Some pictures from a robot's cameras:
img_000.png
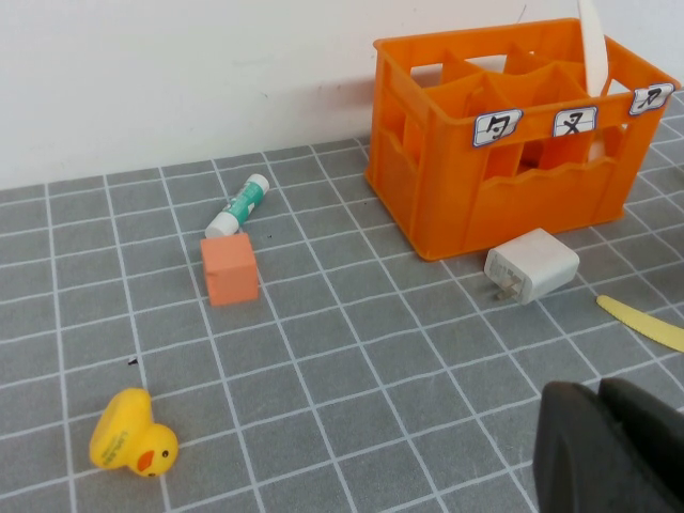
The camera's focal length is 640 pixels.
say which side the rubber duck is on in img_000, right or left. left
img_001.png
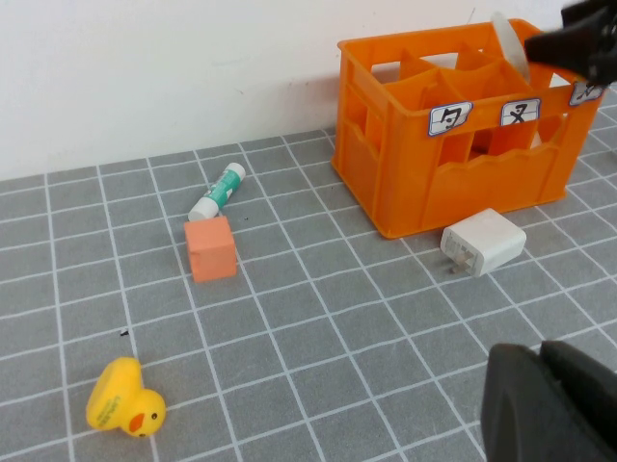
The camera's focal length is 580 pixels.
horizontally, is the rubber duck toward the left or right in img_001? left
